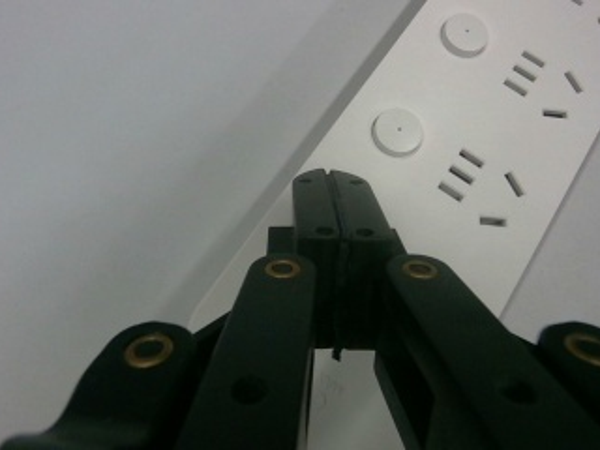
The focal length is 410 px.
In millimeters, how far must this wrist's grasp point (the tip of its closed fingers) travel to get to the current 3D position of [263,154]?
49

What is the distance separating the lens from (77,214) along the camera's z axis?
139 millimetres

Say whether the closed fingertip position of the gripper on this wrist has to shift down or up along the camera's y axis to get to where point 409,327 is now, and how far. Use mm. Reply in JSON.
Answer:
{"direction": "down", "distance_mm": 21}

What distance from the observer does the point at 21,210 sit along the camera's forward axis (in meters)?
0.138

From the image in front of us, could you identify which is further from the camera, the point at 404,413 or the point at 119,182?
the point at 119,182

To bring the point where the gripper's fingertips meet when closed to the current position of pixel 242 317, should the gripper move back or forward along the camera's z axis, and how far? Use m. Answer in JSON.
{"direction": "back", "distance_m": 0.044}

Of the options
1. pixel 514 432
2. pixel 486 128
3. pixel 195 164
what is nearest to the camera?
pixel 514 432

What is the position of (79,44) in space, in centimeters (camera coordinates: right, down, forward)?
(-8.5, -7.0, 15.5)

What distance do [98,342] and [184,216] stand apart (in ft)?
0.160

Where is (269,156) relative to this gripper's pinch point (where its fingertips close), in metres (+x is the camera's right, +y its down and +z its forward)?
(-0.016, -0.020, 0.041)

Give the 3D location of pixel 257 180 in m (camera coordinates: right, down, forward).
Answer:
(-0.015, -0.016, 0.146)

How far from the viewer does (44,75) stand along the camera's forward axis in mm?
150

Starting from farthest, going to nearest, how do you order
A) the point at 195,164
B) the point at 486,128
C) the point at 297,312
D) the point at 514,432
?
the point at 195,164, the point at 486,128, the point at 297,312, the point at 514,432

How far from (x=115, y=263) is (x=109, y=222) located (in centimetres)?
1.5

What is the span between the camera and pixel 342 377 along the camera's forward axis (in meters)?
0.097

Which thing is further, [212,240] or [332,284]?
[212,240]

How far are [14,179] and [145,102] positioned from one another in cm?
5.2

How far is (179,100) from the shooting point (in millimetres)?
152

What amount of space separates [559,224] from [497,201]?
5.2 centimetres

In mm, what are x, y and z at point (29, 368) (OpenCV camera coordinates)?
(-85, 45, 126)

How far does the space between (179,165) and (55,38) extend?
0.237 ft

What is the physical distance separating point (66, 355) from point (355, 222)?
0.340 feet

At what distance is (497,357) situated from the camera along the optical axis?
0.056m

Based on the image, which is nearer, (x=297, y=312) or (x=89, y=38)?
(x=297, y=312)

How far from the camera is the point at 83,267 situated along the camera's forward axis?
0.441ft

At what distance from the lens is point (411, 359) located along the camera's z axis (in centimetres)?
6.8

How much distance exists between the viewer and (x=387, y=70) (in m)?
0.125
